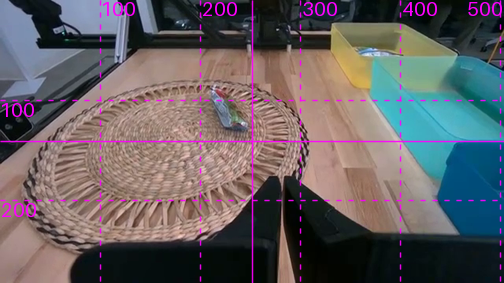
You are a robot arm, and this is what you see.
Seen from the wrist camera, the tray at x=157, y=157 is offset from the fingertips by 5 in to the left.
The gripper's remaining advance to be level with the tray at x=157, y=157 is 8 in.
